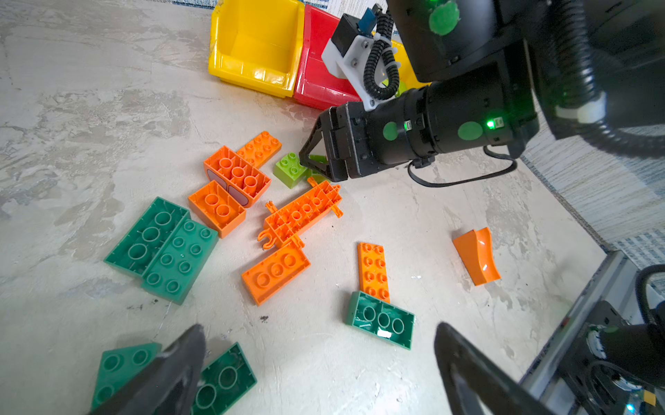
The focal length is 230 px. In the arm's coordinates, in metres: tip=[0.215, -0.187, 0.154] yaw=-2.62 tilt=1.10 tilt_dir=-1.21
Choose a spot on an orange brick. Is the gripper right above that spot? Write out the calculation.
Orange brick: at (370, 252)
Going straight down, the gripper lands at: (266, 355)
Gap right in the picture ≈ 0.110 m
Gap up in the picture ≈ 0.099 m
Picture right, in the arm's axes = (cos(yaw), sin(yaw)) = (cos(-2.62), sin(-2.62)) = (-0.867, -0.498)
Picture up, in the arm's axes = (-sin(yaw), cos(yaw)) = (0.498, -0.867)
Move = gap right · picture right + gap up · picture up = 0.110 · (-0.867, -0.498) + 0.099 · (0.498, -0.867) = (-0.046, -0.141) m
New position = tip + move = (0.215, -0.187) + (-0.046, -0.141) = (0.169, -0.328) m
Distance to move = √((-0.046)² + (-0.141)²) = 0.148 m
Lined up (within 0.02 m)? 0.148 ≥ 0.02, so no
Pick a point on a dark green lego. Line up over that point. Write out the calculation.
Dark green lego: at (372, 316)
Going straight down, the gripper lands at: (266, 355)
Gap right in the picture ≈ 0.097 m
Gap up in the picture ≈ 0.031 m
Picture right, in the arm's axes = (cos(yaw), sin(yaw)) = (cos(-2.62), sin(-2.62)) = (-0.867, -0.498)
Picture up, in the arm's axes = (-sin(yaw), cos(yaw)) = (0.498, -0.867)
Move = gap right · picture right + gap up · picture up = 0.097 · (-0.867, -0.498) + 0.031 · (0.498, -0.867) = (-0.069, -0.075) m
New position = tip + move = (0.215, -0.187) + (-0.069, -0.075) = (0.146, -0.262) m
Distance to move = √((-0.069)² + (-0.075)²) = 0.102 m
Lined up already (within 0.02 m)? 0.102 ≥ 0.02, so no
